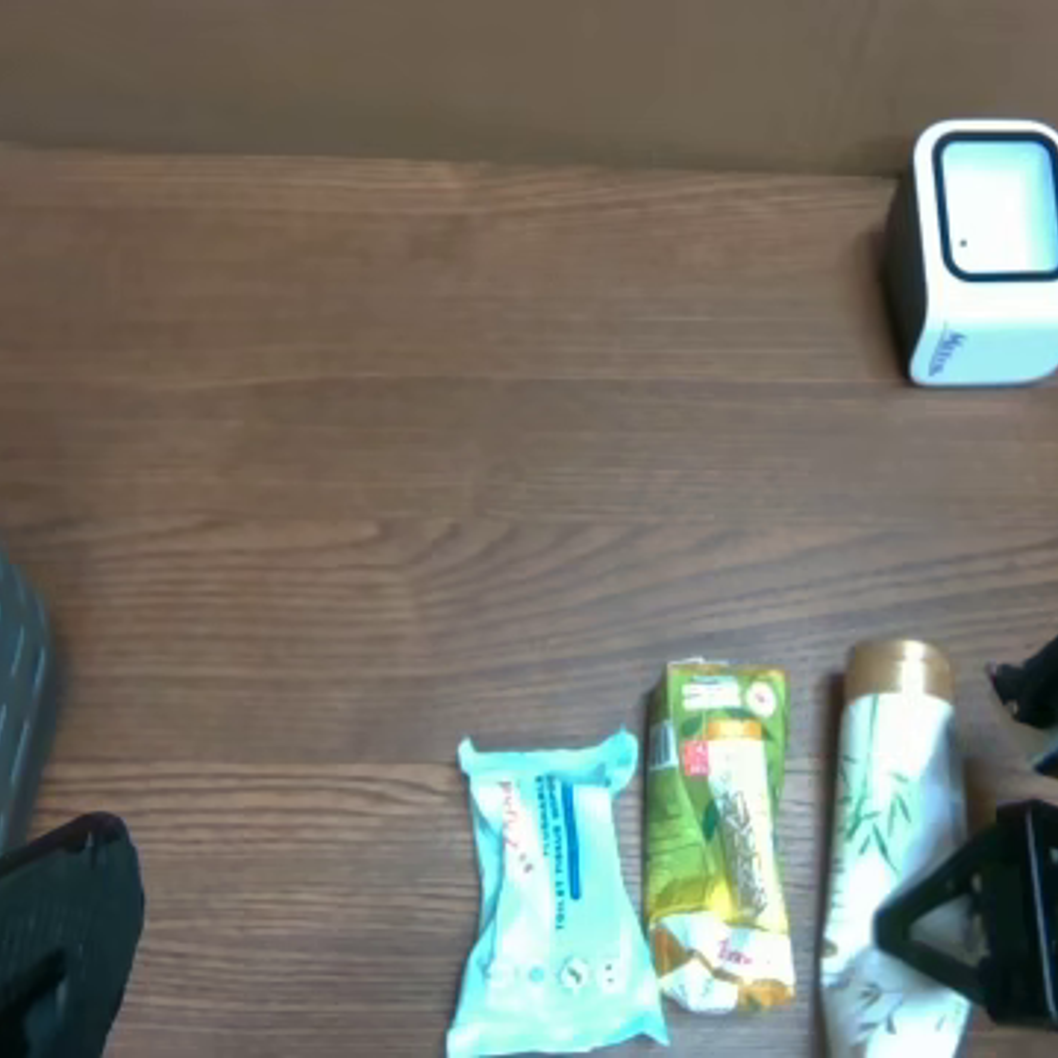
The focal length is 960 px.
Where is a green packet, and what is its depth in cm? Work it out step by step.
Pixel: (721, 706)
Edges: (647, 838), (773, 836)
Span in pixels = √((773 − 647)² + (838 − 836)²) = 126 px
Actual span ≈ 5.3 cm
Depth = focal length × actual span / span in pixels = 960 × 5.3 / 126 = 40.4 cm
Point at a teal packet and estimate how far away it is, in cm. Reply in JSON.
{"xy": [556, 997], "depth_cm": 36.6}
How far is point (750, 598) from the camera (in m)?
0.47
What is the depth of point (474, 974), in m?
0.37
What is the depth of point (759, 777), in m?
0.39
